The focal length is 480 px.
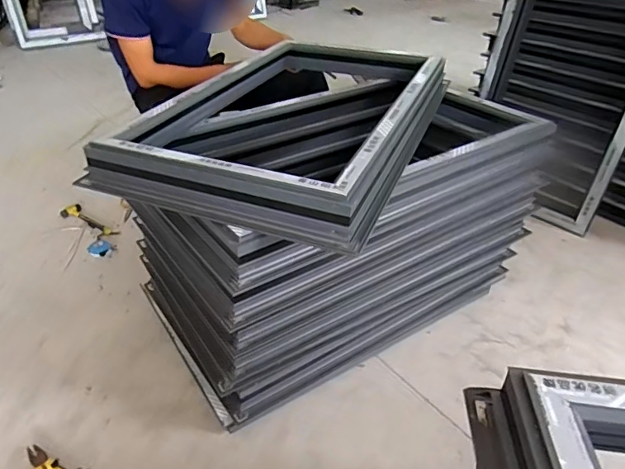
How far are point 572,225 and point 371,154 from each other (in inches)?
49.17

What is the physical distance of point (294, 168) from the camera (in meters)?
1.46

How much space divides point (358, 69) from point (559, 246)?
960mm

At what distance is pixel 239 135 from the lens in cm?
126.7

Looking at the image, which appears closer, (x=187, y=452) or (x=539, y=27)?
(x=187, y=452)

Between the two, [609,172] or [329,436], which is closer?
[329,436]

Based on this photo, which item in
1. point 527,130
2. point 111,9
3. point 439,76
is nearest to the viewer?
point 527,130

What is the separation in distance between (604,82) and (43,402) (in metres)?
1.92

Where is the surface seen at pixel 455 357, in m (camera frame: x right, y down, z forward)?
(0.382, 0.332, 1.311)

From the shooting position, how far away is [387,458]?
1.03 m

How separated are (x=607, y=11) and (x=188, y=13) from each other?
1329 mm

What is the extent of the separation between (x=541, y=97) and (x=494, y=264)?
774 mm

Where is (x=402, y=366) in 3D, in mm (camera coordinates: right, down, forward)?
(239, 352, 1296)

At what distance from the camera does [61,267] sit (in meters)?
1.54

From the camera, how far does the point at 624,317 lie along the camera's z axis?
1452 mm

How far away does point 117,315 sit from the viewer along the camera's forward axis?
136.1 centimetres

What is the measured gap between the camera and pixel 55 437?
1.03m

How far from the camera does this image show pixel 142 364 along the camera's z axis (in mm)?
1235

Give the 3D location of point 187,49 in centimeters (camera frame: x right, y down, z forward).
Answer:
(-41.6, -61.1, 156.0)

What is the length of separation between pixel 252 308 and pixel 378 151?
1.153ft

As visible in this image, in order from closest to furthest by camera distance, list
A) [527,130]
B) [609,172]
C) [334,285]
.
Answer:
[334,285], [527,130], [609,172]

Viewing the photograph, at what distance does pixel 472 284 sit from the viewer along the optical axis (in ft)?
4.57
